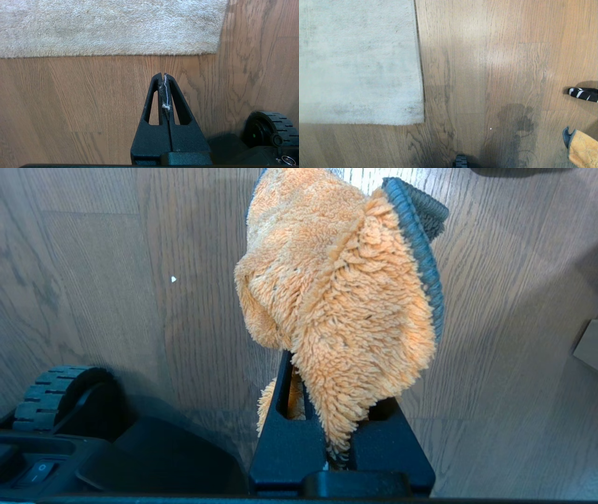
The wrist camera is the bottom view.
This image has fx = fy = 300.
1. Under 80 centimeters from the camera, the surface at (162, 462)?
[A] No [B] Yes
[B] Yes
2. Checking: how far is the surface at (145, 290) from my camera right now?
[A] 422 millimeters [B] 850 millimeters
[A] 422 millimeters
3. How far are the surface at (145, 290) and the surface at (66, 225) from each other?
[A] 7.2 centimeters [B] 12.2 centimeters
[B] 12.2 centimeters
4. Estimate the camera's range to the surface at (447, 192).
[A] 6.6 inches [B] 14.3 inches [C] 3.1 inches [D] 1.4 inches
[B] 14.3 inches
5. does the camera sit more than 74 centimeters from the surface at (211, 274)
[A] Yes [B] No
[B] No
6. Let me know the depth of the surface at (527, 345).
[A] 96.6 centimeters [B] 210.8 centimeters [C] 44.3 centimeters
[C] 44.3 centimeters
